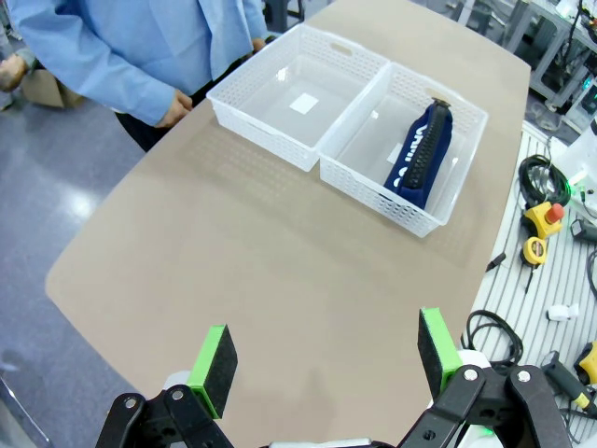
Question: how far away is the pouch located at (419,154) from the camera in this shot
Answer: 18.7 in or so.

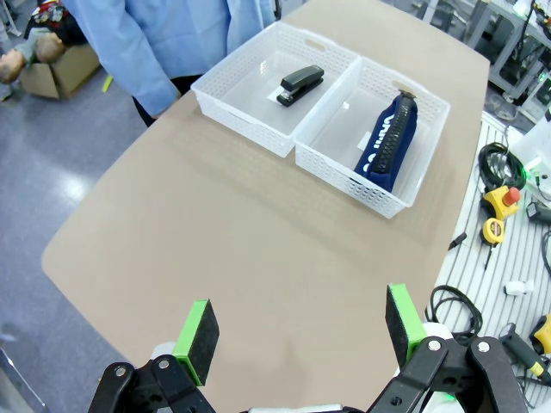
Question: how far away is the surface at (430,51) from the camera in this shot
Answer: 29.7 in or so.

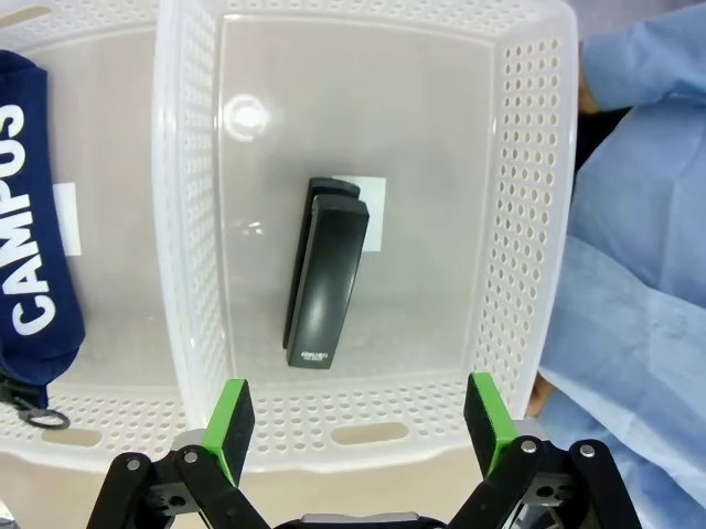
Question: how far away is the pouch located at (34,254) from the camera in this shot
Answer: 7.9 in or so.

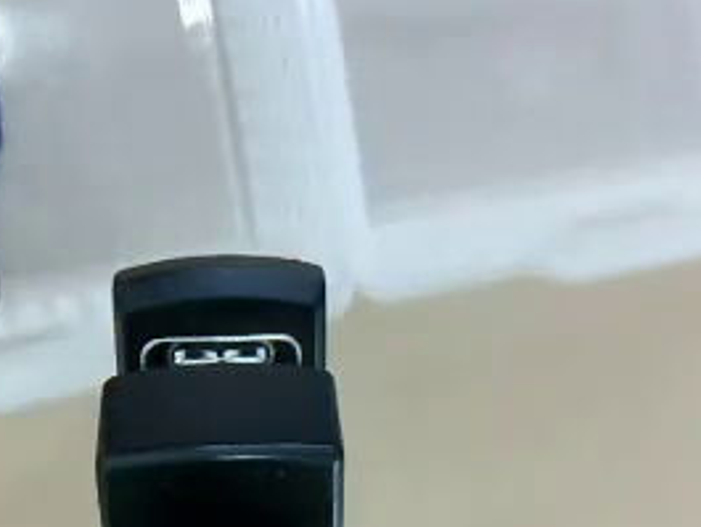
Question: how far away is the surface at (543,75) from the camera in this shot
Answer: 14.6 in or so.

